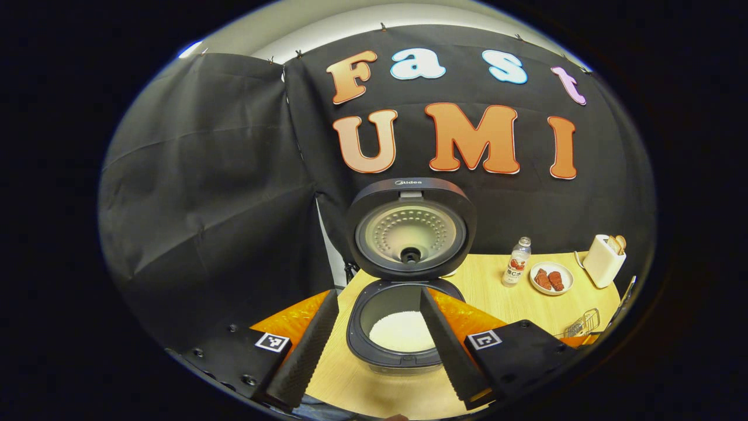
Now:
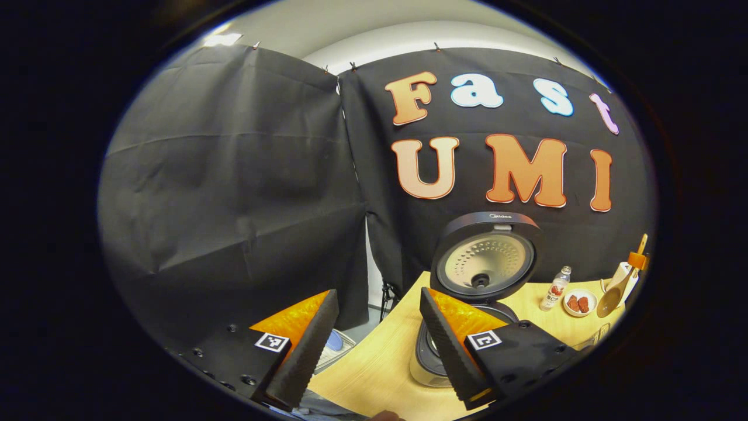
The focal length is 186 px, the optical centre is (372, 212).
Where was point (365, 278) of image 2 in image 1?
[326, 260]
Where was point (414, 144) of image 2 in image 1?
[353, 121]
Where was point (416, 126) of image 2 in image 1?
[356, 102]
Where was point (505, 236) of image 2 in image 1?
[421, 204]
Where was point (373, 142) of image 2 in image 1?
[317, 123]
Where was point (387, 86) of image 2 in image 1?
[328, 69]
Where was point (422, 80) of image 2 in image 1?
[362, 59]
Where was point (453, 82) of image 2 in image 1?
[394, 57]
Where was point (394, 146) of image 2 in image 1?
[335, 124]
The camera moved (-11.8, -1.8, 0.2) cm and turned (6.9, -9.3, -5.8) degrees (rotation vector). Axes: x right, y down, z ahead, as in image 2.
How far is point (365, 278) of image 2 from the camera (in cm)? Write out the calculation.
Same point in image 1: (326, 260)
Lens distortion: too large to triangulate
Depth by eye: about 122.6 cm
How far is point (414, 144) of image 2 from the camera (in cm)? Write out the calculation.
Same point in image 1: (353, 121)
Lens distortion: too large to triangulate
Depth by eye: about 86.3 cm
